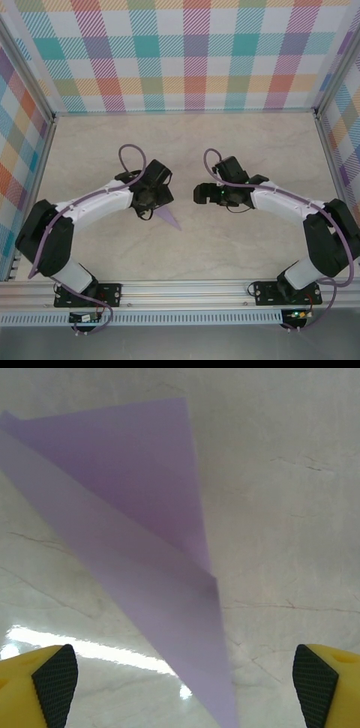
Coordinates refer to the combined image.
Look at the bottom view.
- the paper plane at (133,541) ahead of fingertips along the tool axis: 6cm
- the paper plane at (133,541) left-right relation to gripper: left
